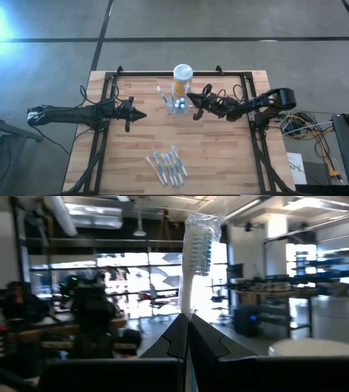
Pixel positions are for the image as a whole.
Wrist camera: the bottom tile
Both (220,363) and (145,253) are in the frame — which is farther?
(145,253)

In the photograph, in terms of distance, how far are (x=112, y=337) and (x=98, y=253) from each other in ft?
13.86

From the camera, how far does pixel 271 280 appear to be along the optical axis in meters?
3.63

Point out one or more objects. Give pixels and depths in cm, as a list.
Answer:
- plastic-wrapped toothbrush (197,245): 10.2 cm

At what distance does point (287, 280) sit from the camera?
354.6cm

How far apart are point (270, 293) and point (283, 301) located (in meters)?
0.26

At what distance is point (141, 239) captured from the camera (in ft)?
14.80

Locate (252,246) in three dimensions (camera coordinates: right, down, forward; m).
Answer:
(1.943, -1.113, 4.302)

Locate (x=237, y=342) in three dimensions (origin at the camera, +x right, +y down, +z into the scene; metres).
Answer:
(1.119, 0.874, 3.074)

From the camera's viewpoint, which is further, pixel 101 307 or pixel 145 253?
pixel 145 253

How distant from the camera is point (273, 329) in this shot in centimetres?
333.6

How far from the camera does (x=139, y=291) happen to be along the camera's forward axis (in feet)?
14.66

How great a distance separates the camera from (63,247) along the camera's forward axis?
12.527ft

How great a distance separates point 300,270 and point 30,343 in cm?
522.4

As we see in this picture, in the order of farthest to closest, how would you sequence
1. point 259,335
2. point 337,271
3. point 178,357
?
point 337,271
point 259,335
point 178,357

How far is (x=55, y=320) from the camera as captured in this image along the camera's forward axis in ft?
5.17

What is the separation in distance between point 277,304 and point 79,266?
416.1 centimetres

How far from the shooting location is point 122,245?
4.34m
